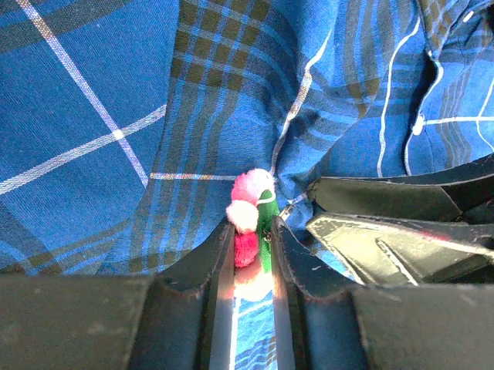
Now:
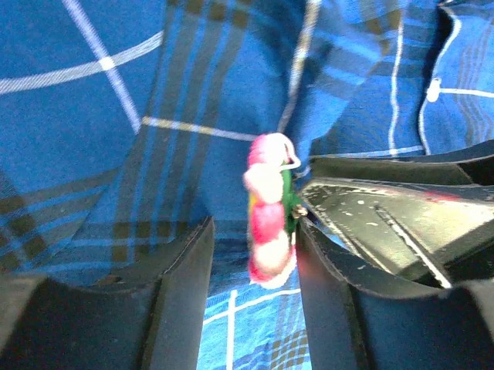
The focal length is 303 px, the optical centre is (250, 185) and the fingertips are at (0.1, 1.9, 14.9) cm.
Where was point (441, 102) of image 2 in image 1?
[424, 134]
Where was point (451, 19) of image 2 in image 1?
[436, 67]
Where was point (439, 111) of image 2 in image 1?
[423, 143]
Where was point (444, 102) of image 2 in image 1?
[428, 134]
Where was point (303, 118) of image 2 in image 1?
[288, 159]
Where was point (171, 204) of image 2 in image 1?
[177, 238]
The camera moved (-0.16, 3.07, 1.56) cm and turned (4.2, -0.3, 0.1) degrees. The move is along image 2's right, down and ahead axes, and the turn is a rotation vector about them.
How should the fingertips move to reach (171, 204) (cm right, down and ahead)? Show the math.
Match in image 1: (177, 238)
Lens distortion: small
With the camera's turn undone = (177, 238) rotated by (-4.2, 0.3, -0.1) degrees = (178, 261)
Disparity in y = 261 - 204 = 57 px
Pixels from centre = 261 - 185 = 76 px
Depth = (focal length * move down - pixels from centre * move ahead) / disparity = (303 * 3.07 - 76 * 1.56) / 57 = (930.21 - 118.56) / 57 = 811.65 / 57 = 14.2 cm
Right of the camera = (x - centre x) * depth / focal length = (171 - 250) * 14.2 / 303 = -3.7 cm
Down from the camera = (y - centre y) * depth / focal length = (204 - 185) * 14.2 / 303 = 0.9 cm
From the fingertips = (right, down, depth) - fingertips = (-3.7, 0.9, 14.2) - (0.1, 1.9, 14.9) = (-3.8, -1.0, -0.7) cm
Between the fingers? maybe
